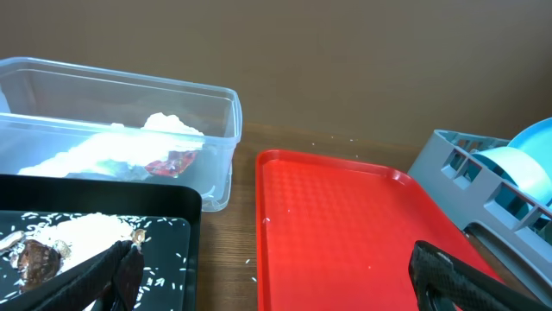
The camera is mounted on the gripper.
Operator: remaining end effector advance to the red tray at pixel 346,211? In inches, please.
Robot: 10.4in
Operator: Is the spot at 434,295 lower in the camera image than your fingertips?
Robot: Yep
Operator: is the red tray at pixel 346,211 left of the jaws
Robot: Nope
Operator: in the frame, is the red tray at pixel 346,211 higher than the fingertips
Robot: Yep
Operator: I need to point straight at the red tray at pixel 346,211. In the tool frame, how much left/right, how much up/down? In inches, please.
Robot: Right 4.0in; down 7.1in
